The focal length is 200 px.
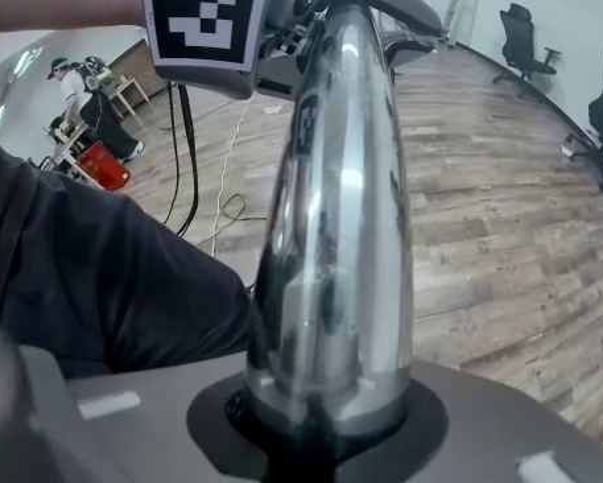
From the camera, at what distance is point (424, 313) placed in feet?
2.10

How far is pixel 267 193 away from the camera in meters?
1.10

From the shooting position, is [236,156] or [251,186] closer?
[251,186]

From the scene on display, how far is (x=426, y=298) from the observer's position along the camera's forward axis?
2.167 ft

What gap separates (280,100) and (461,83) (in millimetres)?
1875

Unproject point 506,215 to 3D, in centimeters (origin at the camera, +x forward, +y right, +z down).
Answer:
(69.9, 101.6, -13.6)

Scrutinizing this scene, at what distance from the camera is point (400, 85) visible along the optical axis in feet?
4.77

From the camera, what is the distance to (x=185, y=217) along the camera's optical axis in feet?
3.90

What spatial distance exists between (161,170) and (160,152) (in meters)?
0.43

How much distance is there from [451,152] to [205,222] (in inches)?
60.29

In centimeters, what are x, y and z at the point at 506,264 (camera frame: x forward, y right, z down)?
(60.9, 88.5, 9.9)

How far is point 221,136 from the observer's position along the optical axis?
5.165 feet

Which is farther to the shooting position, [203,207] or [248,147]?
[248,147]

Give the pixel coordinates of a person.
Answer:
(74, 93)

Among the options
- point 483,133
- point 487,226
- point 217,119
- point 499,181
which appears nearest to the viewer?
point 487,226

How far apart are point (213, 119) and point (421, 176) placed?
202.4 cm

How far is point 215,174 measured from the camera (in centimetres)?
131.0

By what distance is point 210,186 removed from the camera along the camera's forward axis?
1259 millimetres
